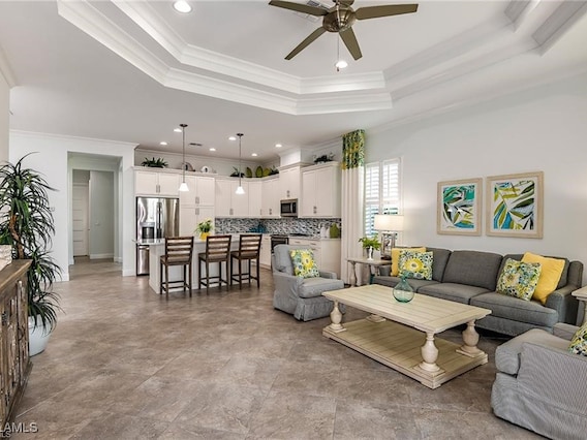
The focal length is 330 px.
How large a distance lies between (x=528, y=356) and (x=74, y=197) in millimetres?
11750

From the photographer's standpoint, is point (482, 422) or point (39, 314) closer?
point (482, 422)

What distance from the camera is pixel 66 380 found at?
8.86 feet

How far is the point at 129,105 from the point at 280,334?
3813 millimetres

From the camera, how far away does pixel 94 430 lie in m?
2.10

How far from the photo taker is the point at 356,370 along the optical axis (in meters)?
2.89

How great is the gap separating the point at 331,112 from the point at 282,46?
5.05 ft

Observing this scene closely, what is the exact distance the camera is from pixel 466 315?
9.40 ft

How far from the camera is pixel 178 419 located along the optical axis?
221 cm

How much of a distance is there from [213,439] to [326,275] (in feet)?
9.51

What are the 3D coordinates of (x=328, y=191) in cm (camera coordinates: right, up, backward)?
(71, 58, -675)

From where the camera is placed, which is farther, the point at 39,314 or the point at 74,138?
the point at 74,138

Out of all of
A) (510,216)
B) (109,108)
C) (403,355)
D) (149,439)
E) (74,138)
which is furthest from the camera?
(74,138)

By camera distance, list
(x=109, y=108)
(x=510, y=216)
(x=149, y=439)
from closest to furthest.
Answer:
(x=149, y=439)
(x=510, y=216)
(x=109, y=108)

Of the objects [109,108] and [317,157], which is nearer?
[109,108]

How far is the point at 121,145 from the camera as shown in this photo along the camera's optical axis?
725cm

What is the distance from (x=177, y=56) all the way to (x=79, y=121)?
300 centimetres

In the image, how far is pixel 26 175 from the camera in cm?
299

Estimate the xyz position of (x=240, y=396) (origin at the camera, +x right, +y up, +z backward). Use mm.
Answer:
(-396, -1317, -2490)

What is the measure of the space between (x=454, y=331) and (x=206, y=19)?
4.28 m

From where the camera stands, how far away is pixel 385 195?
19.1 feet

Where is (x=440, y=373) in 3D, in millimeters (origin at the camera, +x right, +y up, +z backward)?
(1187, -1235, -2666)

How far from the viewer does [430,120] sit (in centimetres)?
514
